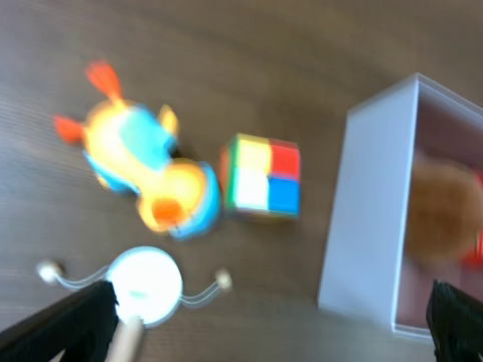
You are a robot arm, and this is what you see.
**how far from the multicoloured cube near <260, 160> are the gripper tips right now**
15.2 centimeters

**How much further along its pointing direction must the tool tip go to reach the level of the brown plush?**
16.7 centimeters

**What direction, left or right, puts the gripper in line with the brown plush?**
right

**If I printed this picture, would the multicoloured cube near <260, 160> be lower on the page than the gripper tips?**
no

